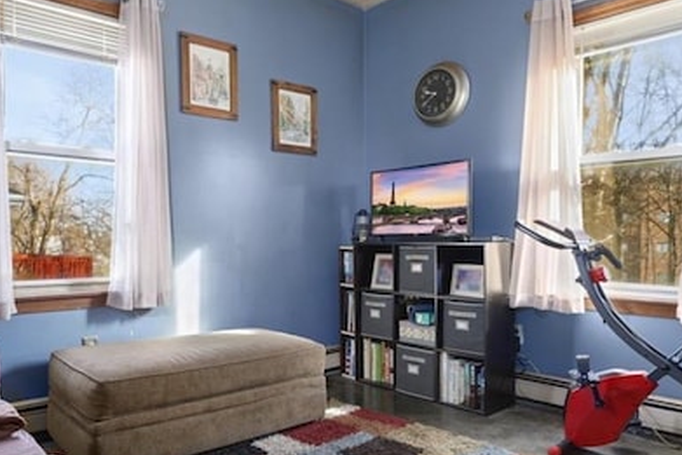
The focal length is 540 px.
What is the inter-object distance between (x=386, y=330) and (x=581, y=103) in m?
1.80

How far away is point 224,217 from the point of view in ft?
11.5

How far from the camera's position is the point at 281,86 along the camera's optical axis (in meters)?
3.89

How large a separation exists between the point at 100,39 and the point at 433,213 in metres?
2.24

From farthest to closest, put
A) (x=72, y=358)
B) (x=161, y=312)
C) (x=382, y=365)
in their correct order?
(x=382, y=365) > (x=161, y=312) > (x=72, y=358)

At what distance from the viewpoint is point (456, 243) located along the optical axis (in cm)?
340

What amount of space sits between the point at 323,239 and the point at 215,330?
1.15m

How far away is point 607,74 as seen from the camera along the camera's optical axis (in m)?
3.40

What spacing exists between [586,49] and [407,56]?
1.24m

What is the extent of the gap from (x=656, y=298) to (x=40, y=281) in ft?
10.7

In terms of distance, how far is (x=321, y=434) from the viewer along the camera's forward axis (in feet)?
8.93

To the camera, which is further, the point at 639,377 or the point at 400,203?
the point at 400,203

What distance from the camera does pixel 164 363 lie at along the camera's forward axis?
232cm

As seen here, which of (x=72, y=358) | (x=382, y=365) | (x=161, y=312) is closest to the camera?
(x=72, y=358)

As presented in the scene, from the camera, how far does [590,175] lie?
341 cm

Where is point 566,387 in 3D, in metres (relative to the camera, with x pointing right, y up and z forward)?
(1.30, -0.95, 3.34)

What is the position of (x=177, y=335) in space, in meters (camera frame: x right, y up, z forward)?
(-0.99, -0.65, 3.13)

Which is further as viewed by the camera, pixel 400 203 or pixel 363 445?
pixel 400 203

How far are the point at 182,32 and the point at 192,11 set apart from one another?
6.6 inches

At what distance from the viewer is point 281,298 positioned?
3.84 metres

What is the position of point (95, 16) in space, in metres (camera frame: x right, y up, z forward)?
(-1.36, 1.16, 2.92)

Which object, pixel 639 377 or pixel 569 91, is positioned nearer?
pixel 639 377

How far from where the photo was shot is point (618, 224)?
3323mm
